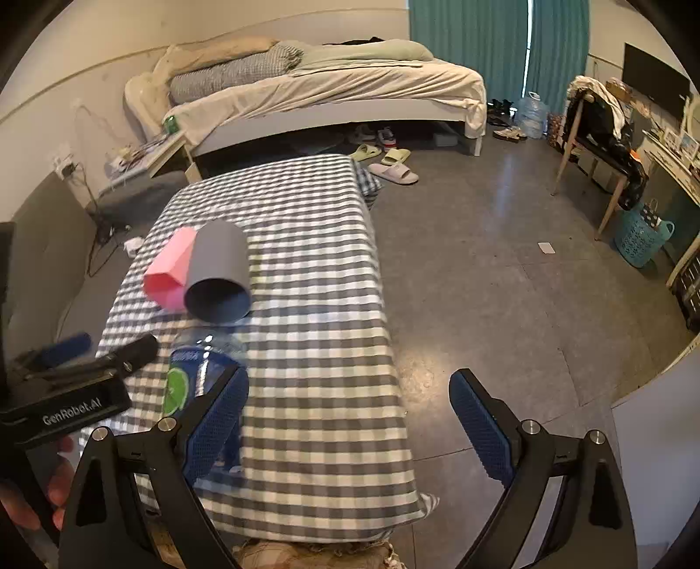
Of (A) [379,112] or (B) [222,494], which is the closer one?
(B) [222,494]

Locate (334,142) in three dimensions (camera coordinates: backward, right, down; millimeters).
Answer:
(-1659, -108, -1046)

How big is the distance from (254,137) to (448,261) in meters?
1.278

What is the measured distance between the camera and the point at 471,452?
0.583 m

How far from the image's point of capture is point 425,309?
856 millimetres

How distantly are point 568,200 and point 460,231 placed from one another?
976 mm

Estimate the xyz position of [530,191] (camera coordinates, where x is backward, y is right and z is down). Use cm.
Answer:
(-124.5, 106.4, -60.4)

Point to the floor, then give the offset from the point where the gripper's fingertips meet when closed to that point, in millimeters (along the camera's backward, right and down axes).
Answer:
(508, 263), offset (-809, 631, -159)

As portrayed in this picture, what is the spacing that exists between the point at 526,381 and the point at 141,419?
906mm

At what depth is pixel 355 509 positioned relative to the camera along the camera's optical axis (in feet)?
0.509

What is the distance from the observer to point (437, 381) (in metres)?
0.714

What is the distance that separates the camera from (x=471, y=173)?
1.356 meters

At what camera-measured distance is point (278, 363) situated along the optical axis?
0.775ft

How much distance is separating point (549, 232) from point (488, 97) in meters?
2.567

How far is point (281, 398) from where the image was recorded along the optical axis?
8.49 inches

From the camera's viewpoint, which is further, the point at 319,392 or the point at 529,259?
the point at 529,259

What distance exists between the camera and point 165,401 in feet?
0.505

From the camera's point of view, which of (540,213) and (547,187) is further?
(547,187)

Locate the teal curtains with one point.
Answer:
[499, 48]
